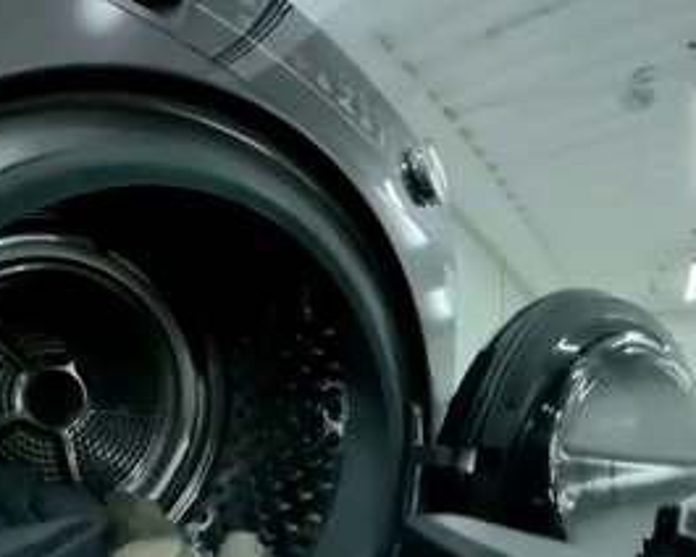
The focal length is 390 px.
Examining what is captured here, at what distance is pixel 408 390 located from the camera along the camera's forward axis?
363mm

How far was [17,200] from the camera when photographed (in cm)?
13.6

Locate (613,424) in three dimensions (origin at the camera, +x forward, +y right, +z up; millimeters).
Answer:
(370, 278, -139)

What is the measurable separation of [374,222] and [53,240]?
1.655 ft

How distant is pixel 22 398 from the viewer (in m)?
0.434

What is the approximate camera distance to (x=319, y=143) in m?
0.278

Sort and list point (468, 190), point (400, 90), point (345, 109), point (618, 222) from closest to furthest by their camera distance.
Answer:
point (345, 109), point (400, 90), point (468, 190), point (618, 222)

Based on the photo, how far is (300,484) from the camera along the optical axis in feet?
1.648

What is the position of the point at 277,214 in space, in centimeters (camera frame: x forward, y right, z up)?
(26.7, -4.7, 4.5)

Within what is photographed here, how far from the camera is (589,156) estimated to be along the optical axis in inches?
114.94

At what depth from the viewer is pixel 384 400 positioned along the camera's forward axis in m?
0.340

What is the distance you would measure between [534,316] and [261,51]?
14.04 inches

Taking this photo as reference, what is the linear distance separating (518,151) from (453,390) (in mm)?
3049

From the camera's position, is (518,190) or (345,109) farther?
(518,190)

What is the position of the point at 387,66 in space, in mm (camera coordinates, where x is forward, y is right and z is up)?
(2275, 264, 1241)

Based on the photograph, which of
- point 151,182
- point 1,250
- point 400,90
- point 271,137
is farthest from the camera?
point 400,90

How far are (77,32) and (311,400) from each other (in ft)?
1.671

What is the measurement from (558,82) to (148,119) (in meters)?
2.826

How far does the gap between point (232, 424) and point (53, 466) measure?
30.9 cm

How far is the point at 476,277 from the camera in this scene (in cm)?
340.7

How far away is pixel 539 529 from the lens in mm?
300

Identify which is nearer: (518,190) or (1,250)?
(1,250)

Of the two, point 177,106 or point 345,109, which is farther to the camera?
point 345,109
